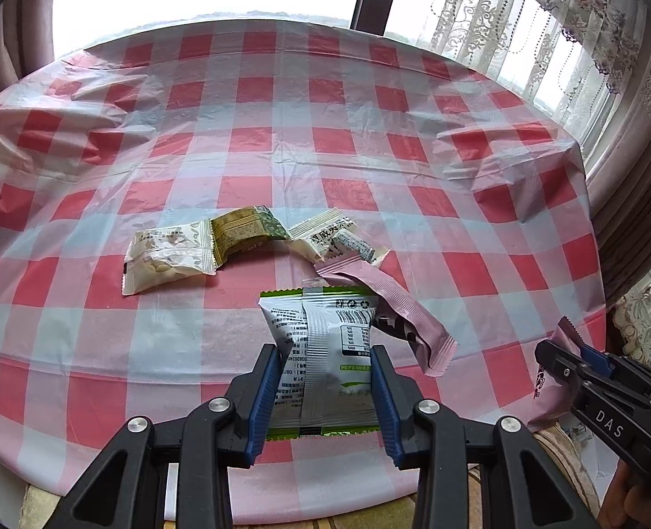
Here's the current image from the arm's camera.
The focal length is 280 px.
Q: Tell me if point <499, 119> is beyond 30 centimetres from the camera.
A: Yes.
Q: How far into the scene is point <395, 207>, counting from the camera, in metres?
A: 0.310 metres.
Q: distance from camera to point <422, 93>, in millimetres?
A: 424 millimetres.
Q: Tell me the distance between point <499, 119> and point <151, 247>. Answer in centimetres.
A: 52.0 centimetres.
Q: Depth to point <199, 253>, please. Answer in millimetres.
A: 213 millimetres.
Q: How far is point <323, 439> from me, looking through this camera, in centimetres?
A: 15.4 centimetres.
